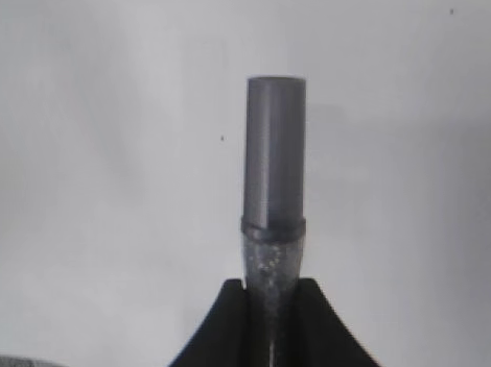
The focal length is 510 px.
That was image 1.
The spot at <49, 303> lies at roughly 9 inches from the camera.
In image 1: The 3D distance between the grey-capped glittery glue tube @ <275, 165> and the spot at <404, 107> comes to 3 inches.
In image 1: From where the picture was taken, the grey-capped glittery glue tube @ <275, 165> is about 4 inches away.
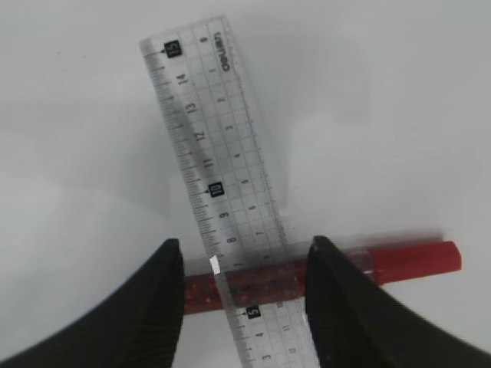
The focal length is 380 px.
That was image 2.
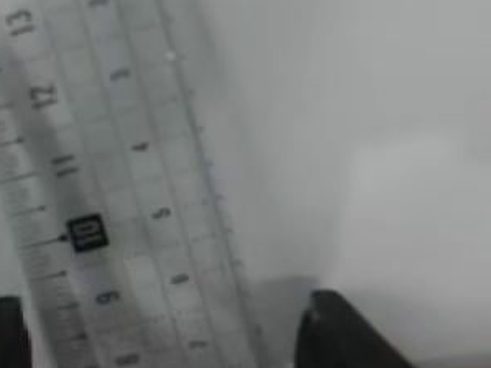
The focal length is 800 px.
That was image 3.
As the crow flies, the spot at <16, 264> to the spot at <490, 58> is 3 inches.
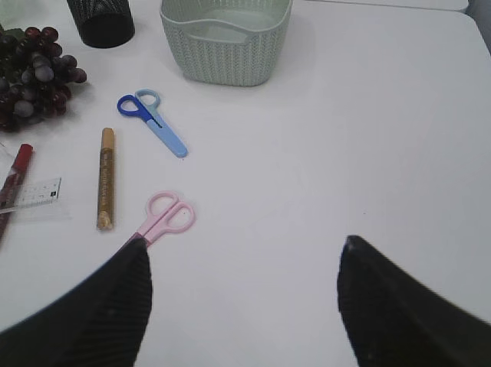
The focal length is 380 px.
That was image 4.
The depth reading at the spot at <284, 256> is 14 inches.
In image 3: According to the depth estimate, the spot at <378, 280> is 5 inches from the camera.
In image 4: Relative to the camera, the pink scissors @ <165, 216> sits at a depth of 15 inches.
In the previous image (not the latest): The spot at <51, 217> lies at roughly 5 inches from the camera.
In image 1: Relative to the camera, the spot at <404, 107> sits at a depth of 6 inches.
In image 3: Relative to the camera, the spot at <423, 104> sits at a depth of 5 inches.
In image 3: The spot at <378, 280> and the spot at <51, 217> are 2 inches apart.
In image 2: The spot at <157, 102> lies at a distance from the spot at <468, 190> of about 5 inches.
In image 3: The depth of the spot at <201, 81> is 4 inches.
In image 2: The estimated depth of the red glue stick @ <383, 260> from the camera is 6 inches.
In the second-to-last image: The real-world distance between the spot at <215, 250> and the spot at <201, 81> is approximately 1 inch.
